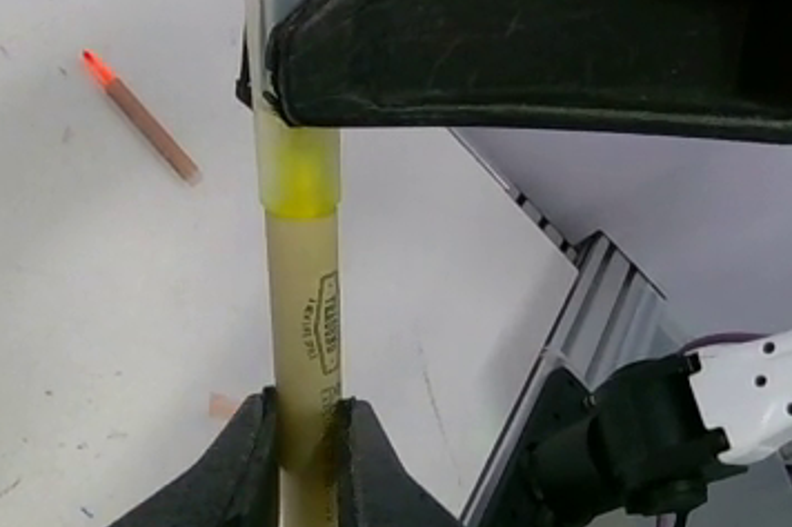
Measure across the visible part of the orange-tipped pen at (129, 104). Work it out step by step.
Real span ~ 10.8 cm
Endpoints: (83, 52), (198, 182)
Span in pixels = sqrt((198 - 83)**2 + (182 - 52)**2) = 174 px
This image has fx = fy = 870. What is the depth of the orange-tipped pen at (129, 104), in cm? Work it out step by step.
Depth = focal length * real span / span in pixels = 870 * 10.8 / 174 = 54.0 cm
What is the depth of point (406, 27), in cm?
11.5
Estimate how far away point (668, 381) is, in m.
0.51
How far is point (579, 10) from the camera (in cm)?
12.1
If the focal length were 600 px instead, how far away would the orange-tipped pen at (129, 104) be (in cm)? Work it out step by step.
Depth = focal length * real span / span in pixels = 600 * 10.8 / 174 = 37.2 cm
